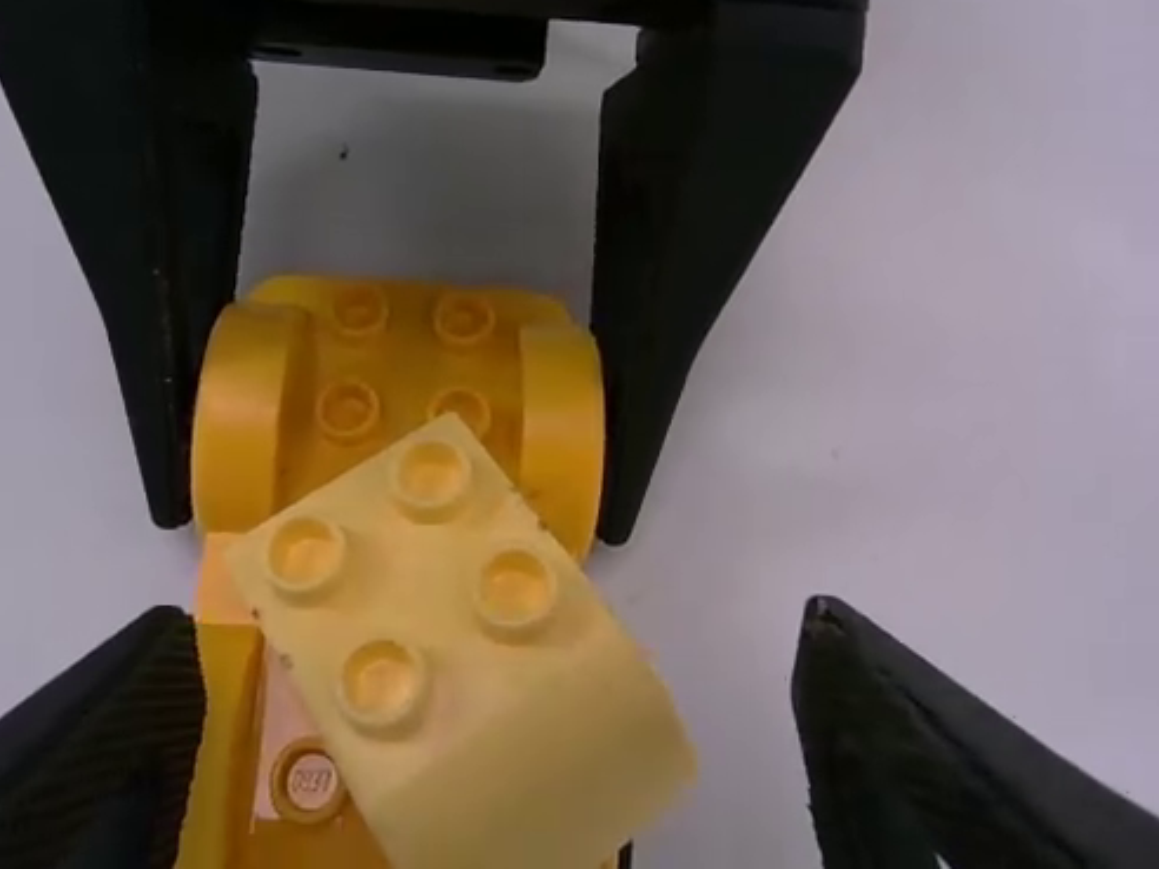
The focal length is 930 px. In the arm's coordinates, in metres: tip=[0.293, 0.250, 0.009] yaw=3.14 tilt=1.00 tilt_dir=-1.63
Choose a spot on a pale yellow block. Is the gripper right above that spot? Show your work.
Pale yellow block: at (486, 693)
Spot straight below the gripper: (493, 656)
Gap right in the image ≈ -0.001 m
Gap up in the image ≈ -0.004 m
Image right, in the arm's axes = (cos(yaw), sin(yaw)) = (cos(3.14), sin(3.14)) = (-1.000, 0.002)
Image up, in the arm's axes = (-sin(yaw), cos(yaw)) = (-0.002, -1.000)
Move = gap right * image right + gap up * image up = -0.001 * (-1.000, 0.002) + (-0.004) * (-0.002, -1.000) = (0.001, 0.004) m
Goal = tip + move = (0.293, 0.250) + (0.001, 0.004) = (0.294, 0.254) m
Length of the move = sqrt(0.001^2 + 0.004^2) = 0.004 m
Lined up (within 0.02 m)? 0.004 < 0.02, so yes
